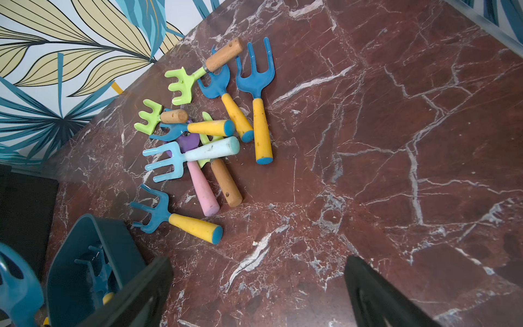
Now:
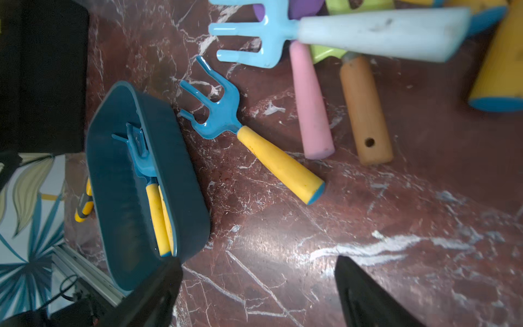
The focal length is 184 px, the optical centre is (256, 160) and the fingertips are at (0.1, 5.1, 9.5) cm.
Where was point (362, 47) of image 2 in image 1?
[209, 157]
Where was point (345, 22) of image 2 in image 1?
[199, 150]
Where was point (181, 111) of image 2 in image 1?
[134, 223]
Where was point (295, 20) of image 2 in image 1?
[183, 153]
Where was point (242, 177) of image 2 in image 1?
[180, 250]
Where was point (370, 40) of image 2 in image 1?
[209, 154]
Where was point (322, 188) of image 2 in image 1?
[219, 230]
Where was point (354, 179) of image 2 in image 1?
[235, 217]
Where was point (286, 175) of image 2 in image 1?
[198, 230]
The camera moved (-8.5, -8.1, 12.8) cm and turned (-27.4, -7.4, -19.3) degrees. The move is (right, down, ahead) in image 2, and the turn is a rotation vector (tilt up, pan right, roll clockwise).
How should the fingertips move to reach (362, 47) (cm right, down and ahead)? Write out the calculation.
Match in image 1: (209, 157)
Lens distortion: small
With the camera's turn undone = (209, 157) rotated by (27.4, 7.4, 19.3) degrees = (249, 49)
Parallax in x = 249 − 362 = -113 px
Pixels from centre = 249 − 256 = -7 px
Depth = (focal length × move right − pixels from centre × move ahead) / parallax = (184 × (-8.5) − (-7) × 12.8) / (-113) = (-1564 − (-89.6)) / (-113) = -1474.4 / (-113) = 13.0 cm
Right of the camera ≈ 7.5 cm
Down from the camera ≈ -7.5 cm
Offset = (right, down, depth) − fingertips = (7.5, -7.5, 13.0) − (0.1, 5.1, 9.5) = (7.4, -12.6, 3.5) cm
Is that point where the fingertips would close? no
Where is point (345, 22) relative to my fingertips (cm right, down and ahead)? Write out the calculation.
Match in image 1: (199, 150)
Lens distortion: small
With the camera's turn undone = (199, 150) rotated by (27.4, 7.4, 19.3) degrees = (240, 37)
Parallax in x = 240 − 345 = -105 px
Pixels from centre = 240 − 256 = -16 px
Depth = (focal length × move right − pixels from centre × move ahead) / parallax = (184 × (-8.5) − (-16) × 12.8) / (-105) = (-1564 − (-204.8)) / (-105) = -1359.2 / (-105) = 12.9 cm
Right of the camera ≈ 6.3 cm
Down from the camera ≈ -9.0 cm
Offset = (right, down, depth) − fingertips = (6.3, -9.0, 12.9) − (0.1, 5.1, 9.5) = (6.2, -14.1, 3.4) cm
Is that point where the fingertips would close? no
